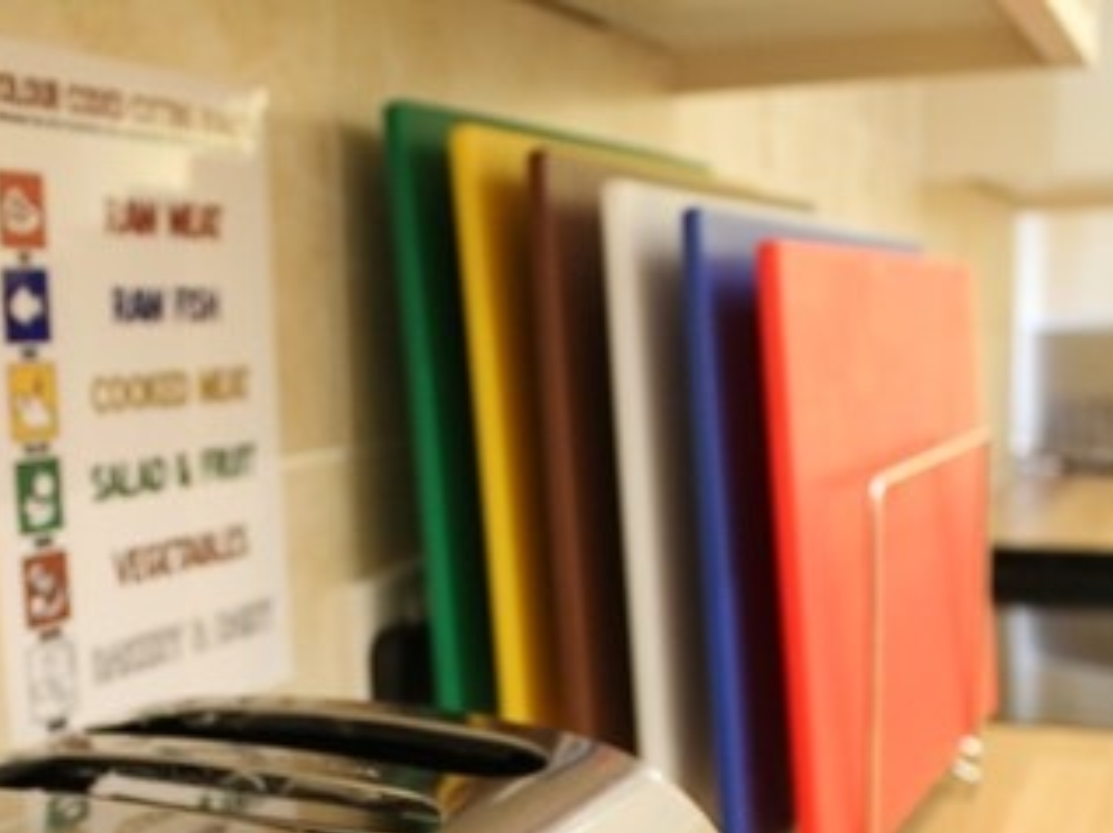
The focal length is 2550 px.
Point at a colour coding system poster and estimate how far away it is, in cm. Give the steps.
Location: (127, 379)
Edge pixels: (92, 57), (148, 701)
Apparent size = √((148 - 92)² + (701 - 57)²) = 646 px
Physical size ≈ 22.9 cm
Distance = focal length × physical size / apparent size = 2550 × 22.9 / 646 = 90.4 cm
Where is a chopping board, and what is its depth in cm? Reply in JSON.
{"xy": [831, 572], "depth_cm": 106.1}
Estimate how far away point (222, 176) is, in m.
0.946
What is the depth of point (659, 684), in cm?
104.1
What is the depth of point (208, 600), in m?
0.955
